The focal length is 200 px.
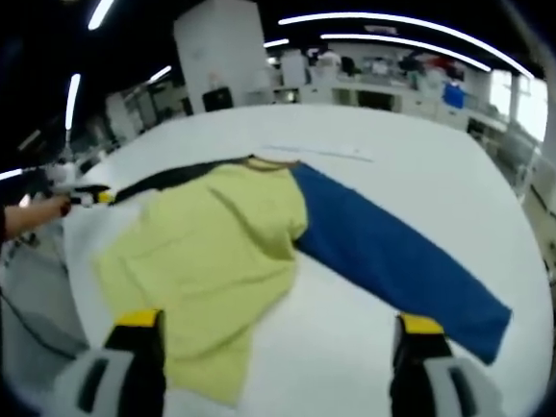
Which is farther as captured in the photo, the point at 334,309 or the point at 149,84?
the point at 149,84

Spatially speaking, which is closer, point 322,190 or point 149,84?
point 322,190

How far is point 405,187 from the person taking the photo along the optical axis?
31.3 cm

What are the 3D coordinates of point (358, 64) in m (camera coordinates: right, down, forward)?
(2.262, -4.104, 4.324)

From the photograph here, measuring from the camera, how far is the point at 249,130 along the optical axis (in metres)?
0.690

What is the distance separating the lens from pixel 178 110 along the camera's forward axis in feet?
14.307

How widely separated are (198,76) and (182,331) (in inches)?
126.94

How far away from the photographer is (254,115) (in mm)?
897

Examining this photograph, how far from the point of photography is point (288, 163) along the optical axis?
41.1 cm

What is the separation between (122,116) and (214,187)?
5724 mm

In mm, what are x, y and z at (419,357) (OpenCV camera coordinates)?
(59, 59, 49)

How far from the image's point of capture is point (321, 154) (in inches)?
17.65

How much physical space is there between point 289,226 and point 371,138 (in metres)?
0.429

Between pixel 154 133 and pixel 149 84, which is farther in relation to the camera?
pixel 149 84

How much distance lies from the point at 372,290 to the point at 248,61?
333.4 cm

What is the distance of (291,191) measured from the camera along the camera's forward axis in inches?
13.07

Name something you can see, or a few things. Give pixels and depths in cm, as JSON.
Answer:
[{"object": "blue sleeve", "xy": [391, 260], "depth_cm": 20.4}, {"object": "garment", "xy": [218, 251], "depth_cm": 25.5}]

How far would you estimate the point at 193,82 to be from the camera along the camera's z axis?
2.438 metres
